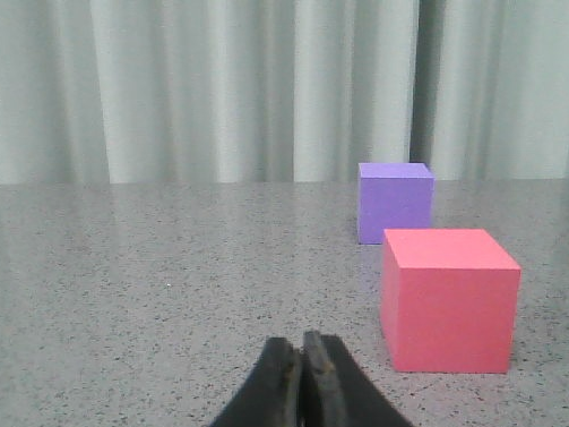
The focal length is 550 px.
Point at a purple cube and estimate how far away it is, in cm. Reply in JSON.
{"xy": [396, 189], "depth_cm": 46.6}
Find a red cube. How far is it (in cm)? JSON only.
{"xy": [451, 282], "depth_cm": 27.8}
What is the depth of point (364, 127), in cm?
70.7
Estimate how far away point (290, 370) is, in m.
0.10
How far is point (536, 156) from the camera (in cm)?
71.9
